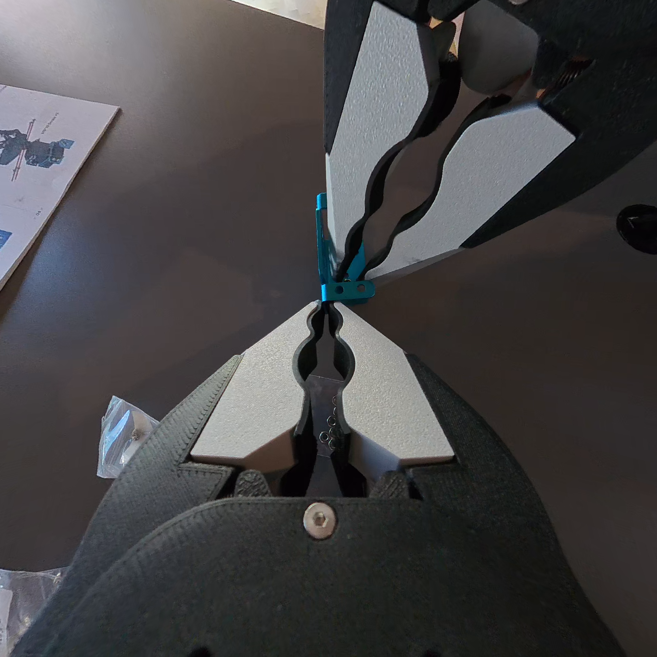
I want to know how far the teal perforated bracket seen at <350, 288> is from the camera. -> 5.0 inches
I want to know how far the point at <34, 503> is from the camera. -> 5.6 inches
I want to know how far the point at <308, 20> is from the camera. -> 72.8 inches
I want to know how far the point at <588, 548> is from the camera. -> 5.0 inches
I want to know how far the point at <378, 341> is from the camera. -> 4.0 inches
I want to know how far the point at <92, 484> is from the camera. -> 5.6 inches
